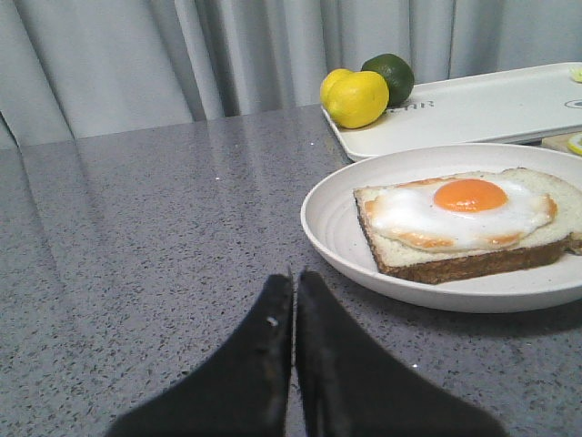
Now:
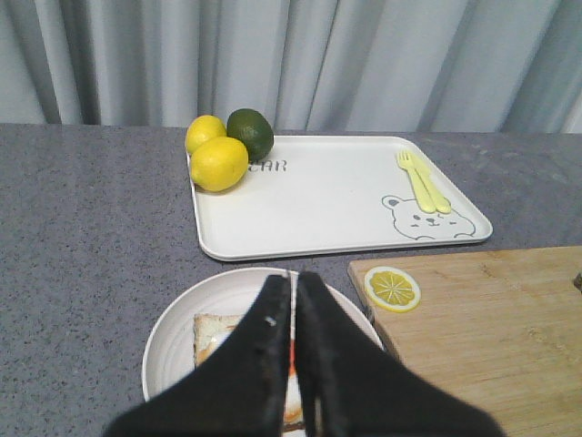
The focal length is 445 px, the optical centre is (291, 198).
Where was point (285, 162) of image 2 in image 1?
[431, 102]
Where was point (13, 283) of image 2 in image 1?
[169, 204]
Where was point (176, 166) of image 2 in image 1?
[314, 123]
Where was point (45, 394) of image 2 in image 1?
[201, 267]
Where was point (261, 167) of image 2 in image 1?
[404, 108]
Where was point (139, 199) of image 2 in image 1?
[281, 145]
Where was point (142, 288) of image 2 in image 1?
[292, 193]
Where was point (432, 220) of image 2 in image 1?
out of view
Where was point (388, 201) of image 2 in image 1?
[574, 104]
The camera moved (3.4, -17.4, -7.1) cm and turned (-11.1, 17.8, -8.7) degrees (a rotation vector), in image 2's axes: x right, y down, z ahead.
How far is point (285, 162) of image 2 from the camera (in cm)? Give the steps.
Match in image 1: (431, 102)
Lens distortion: small
Corrected for the turn = (431, 102) rotated by (11.1, -17.8, 8.7) degrees = (312, 27)
Disparity in y = 27 - 162 = -135 px
Pixels from centre = 27 - 198 = -171 px
Depth = (focal length * move down - pixels from centre * move ahead) / disparity = (445 * (-17.4) - (-171) * (-7.1)) / (-135) = (-7743 - 1214.1) / (-135) = -8957.1 / (-135) = 66.3 cm
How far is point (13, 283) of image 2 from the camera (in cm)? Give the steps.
Match in image 1: (169, 204)
Lens distortion: small
Corrected for the turn = (169, 204) rotated by (11.1, -17.8, 8.7) degrees = (4, 77)
Disparity in y = 77 - 283 = -206 px
Pixels from centre = 77 - 198 = -121 px
Depth = (focal length * move down - pixels from centre * move ahead) / disparity = (445 * (-17.4) - (-121) * (-7.1)) / (-206) = (-7743 - 859.1) / (-206) = -8602.1 / (-206) = 41.8 cm
